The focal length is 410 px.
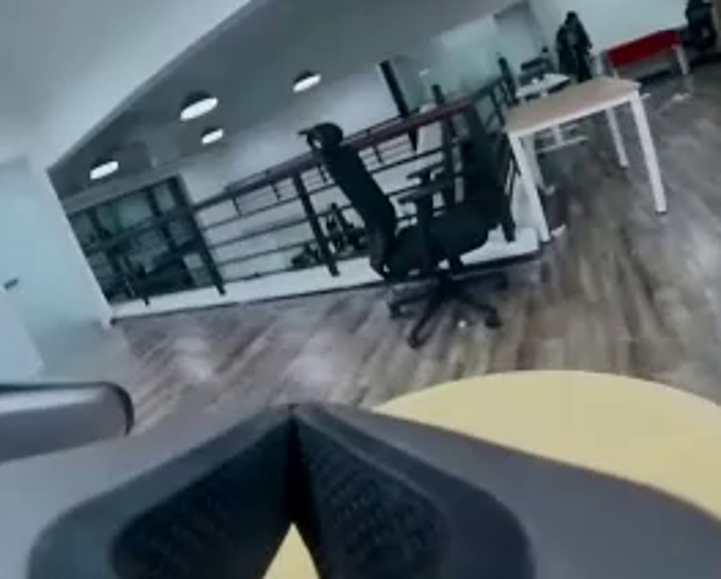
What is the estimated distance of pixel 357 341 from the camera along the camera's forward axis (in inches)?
90.97

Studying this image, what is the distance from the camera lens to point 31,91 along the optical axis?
131.25 inches

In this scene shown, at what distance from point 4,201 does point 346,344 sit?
13.344 ft

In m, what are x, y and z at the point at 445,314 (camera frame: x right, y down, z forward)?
(0.446, 0.134, 2.227)

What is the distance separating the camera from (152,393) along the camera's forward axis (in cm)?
250.7

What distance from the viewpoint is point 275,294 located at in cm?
329.0

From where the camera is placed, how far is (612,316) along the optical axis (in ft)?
5.42

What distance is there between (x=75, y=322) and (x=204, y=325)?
2.04 metres

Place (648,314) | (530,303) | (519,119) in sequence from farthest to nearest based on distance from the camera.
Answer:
(519,119)
(530,303)
(648,314)

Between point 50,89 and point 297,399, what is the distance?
4.00 meters

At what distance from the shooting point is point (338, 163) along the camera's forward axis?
1.91 meters

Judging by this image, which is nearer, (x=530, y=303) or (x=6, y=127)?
(x=530, y=303)

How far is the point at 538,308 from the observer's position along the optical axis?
1.93 m

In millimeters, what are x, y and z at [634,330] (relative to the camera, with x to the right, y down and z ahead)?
(1055, 191, 1526)

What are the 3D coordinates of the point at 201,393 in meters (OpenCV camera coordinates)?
(-0.900, 0.633, 2.320)

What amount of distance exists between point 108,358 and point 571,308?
362.0cm

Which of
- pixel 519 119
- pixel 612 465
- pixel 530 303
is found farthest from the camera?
pixel 519 119

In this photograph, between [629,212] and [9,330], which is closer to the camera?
[629,212]

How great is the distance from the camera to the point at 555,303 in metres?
1.92

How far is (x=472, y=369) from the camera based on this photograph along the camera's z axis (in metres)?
1.75

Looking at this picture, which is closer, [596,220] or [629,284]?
[629,284]

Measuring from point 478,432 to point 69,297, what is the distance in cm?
496.8

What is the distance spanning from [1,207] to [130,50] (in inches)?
95.42
